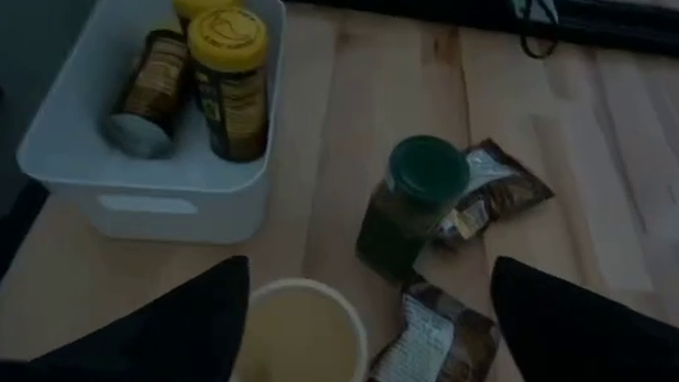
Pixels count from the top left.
What's the depth of the lid at (297,349) in this frame?
0.164 m.
What's the depth of point (470,294) in this frame?
0.301 m.
What's the depth of point (84,175) in this frame?
0.295 m.
What's the depth of the green-lidded jar at (400,212) in this frame?
0.231 m.
